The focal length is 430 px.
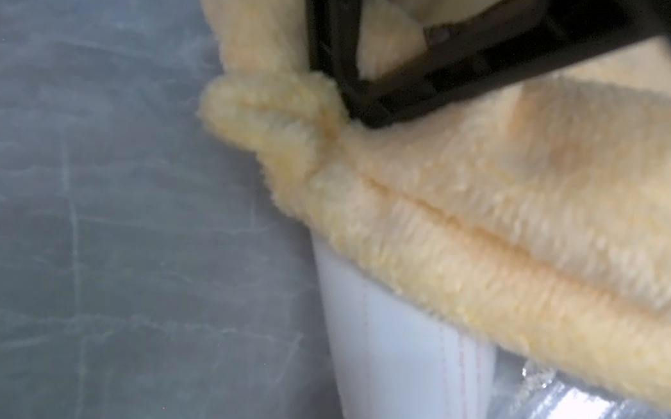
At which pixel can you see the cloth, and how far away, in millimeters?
[627, 228], 58 millimeters

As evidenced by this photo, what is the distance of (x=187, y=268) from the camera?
108 millimetres

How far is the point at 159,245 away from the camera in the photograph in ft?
0.36

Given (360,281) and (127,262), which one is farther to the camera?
(127,262)

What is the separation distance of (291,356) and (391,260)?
0.119 feet

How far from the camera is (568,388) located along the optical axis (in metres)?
0.09

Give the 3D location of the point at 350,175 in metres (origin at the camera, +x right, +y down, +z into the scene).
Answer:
(0.004, -0.006, 0.090)

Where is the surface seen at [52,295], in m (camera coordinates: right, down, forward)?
(-0.060, 0.019, 0.110)

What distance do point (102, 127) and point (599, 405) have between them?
5.24 inches

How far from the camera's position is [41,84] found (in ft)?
0.40

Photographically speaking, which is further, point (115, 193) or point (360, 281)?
point (115, 193)

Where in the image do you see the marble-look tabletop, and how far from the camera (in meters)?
(28, 279), 0.111 meters

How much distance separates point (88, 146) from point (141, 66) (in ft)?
0.07

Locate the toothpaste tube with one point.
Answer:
(413, 414)

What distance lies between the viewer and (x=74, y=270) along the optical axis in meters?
0.11

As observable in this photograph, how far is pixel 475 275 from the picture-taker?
0.242 ft

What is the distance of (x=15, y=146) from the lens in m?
0.12

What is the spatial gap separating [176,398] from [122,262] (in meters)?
0.03

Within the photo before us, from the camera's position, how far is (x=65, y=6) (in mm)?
126
